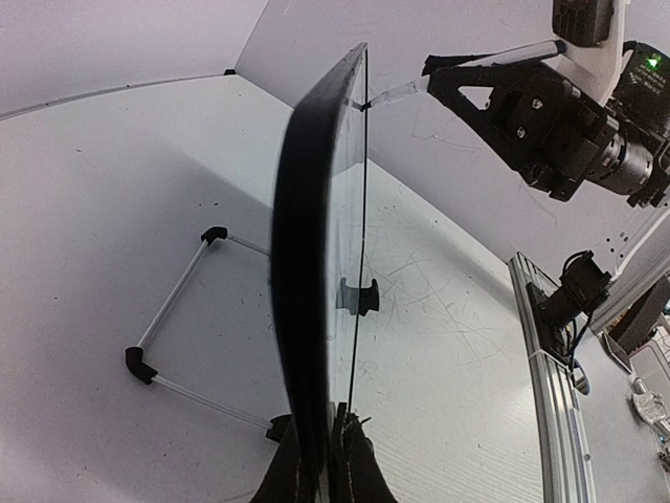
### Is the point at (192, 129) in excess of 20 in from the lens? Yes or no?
no

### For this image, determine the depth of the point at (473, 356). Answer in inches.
The point at (473, 356) sits about 15.4 in away.

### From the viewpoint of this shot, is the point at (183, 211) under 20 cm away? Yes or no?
no

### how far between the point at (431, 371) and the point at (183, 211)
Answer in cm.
Best guess: 29.1 cm.

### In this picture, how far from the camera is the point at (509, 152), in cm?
The depth is 19.7 cm.

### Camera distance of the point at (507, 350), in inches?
Around 17.3 in.

